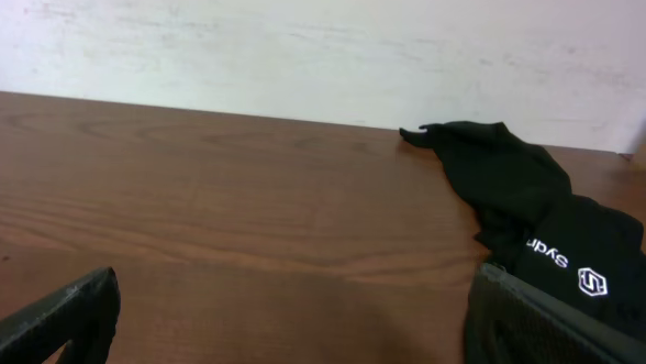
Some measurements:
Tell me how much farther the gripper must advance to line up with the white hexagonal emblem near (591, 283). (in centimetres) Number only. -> 14.6
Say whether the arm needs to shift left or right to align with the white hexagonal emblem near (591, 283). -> right
